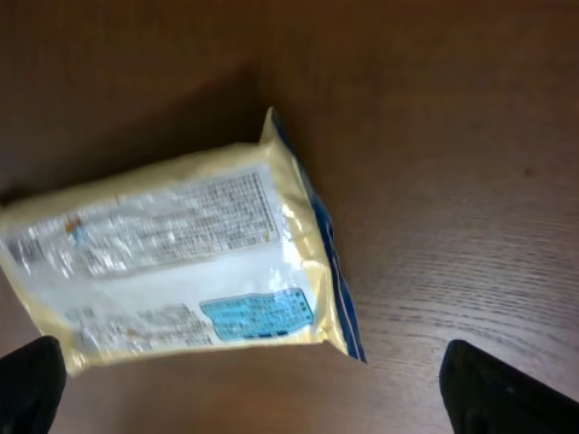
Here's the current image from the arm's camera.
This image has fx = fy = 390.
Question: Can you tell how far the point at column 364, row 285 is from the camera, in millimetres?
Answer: Maybe 238 mm.

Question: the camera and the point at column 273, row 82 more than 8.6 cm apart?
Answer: yes

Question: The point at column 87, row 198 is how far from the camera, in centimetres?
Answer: The point at column 87, row 198 sits about 20.3 cm away.

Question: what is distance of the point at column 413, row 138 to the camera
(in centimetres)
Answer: I'd estimate 20.5 cm.

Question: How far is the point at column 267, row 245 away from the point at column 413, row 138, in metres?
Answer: Somewhere around 0.092 m.

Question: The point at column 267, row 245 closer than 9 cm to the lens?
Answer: no

